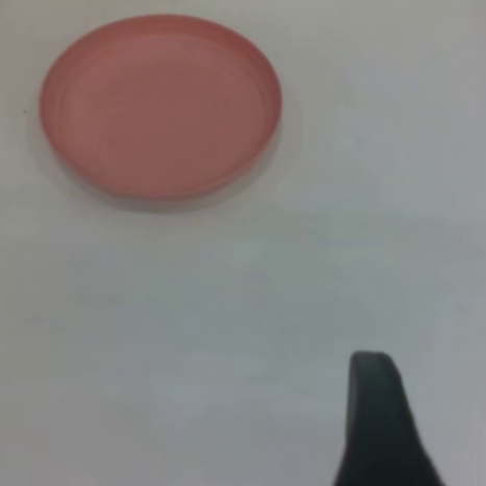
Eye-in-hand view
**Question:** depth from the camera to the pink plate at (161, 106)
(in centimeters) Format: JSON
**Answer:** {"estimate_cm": 55.5}

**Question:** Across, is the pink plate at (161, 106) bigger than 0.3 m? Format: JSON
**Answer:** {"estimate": false}

